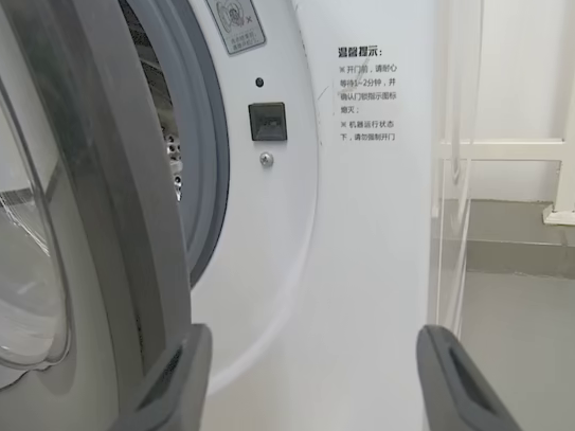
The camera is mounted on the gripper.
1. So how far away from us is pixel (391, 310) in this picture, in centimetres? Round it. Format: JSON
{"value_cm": 32}
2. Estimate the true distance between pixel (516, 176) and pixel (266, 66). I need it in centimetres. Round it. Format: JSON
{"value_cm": 113}
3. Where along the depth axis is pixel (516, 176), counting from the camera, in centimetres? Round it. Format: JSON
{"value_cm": 129}
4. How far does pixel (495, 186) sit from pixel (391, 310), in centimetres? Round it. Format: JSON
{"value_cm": 111}
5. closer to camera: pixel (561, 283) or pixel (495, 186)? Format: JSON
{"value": "pixel (561, 283)"}
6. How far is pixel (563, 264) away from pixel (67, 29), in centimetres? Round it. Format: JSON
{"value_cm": 112}
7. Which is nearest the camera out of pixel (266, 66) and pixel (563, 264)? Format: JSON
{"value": "pixel (266, 66)"}
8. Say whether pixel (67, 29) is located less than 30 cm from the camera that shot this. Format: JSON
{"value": true}
